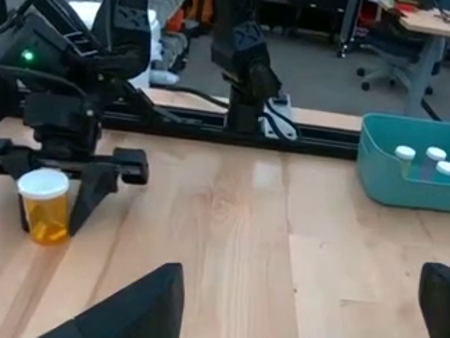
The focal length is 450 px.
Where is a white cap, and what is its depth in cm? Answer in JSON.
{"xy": [43, 184], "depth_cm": 43.5}
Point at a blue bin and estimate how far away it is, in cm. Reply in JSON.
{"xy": [389, 131], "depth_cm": 67.7}
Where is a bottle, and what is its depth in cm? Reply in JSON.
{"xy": [404, 153], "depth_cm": 60.3}
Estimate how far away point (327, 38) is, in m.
4.415
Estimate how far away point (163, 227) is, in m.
0.510
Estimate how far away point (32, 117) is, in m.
0.460
